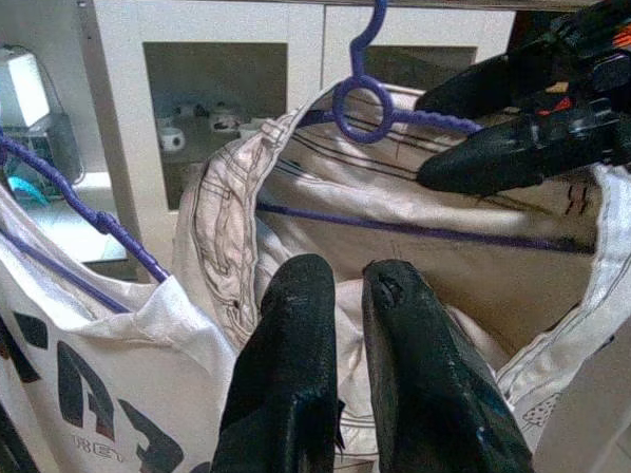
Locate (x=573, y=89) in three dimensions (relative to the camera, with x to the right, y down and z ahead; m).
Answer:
(0.116, -0.066, 0.192)

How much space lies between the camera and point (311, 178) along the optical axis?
29.0 centimetres

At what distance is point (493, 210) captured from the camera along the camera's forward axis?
257 millimetres

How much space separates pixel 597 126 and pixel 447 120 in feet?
0.260

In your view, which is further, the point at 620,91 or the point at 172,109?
the point at 172,109

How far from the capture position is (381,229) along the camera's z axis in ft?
0.938

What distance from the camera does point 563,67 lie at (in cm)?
19.8

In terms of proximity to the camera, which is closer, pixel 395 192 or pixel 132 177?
pixel 395 192

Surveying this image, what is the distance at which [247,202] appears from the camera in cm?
26.1

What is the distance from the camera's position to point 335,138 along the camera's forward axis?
0.916 ft

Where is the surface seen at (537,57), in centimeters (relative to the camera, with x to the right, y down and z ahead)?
(11.1, -9.0, 21.4)

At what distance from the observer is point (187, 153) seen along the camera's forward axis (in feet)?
2.830

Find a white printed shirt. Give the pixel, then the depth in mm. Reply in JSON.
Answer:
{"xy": [65, 389], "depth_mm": 298}

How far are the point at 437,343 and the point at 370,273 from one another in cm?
2.4

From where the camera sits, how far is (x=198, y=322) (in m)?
0.207

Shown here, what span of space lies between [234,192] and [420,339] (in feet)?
0.709

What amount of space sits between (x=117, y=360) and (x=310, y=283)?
0.219 m

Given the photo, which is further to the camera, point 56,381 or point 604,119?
point 56,381
